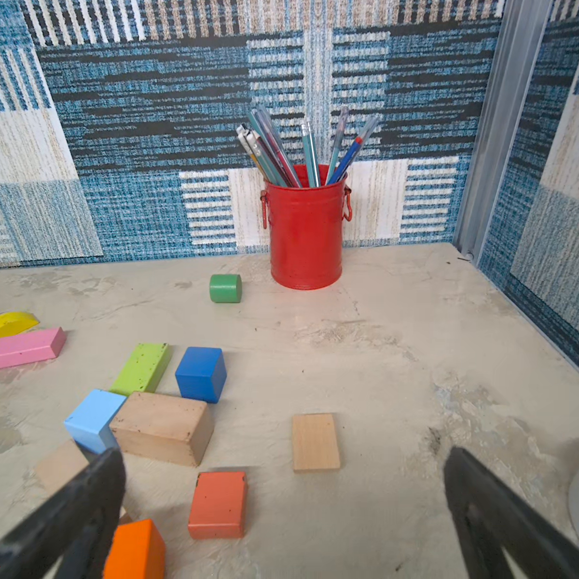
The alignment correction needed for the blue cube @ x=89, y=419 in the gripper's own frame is 13.4 cm left and 8.6 cm down.
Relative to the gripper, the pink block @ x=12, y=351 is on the left.
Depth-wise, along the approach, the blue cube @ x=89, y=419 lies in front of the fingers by 9.7 cm.
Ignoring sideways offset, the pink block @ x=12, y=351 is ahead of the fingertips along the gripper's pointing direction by 18.3 cm.
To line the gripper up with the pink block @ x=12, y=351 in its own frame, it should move 25.8 cm left and 9.8 cm down.
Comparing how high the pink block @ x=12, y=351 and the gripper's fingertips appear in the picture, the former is higher.
